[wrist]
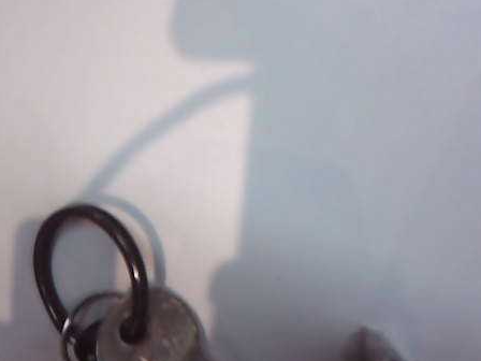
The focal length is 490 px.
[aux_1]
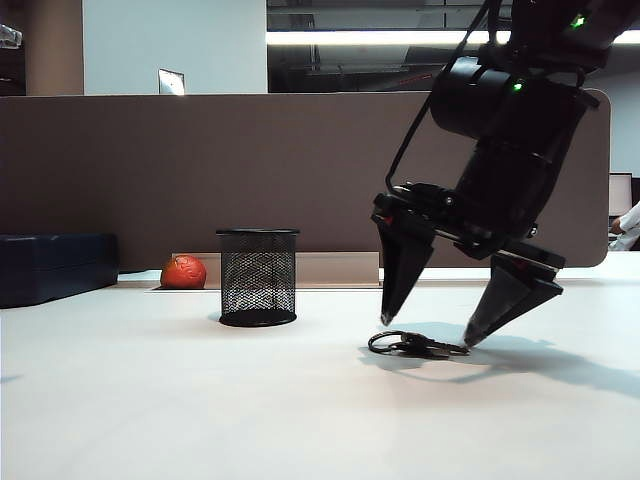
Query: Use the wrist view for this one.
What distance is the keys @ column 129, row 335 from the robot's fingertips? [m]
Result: ~0.018 meters
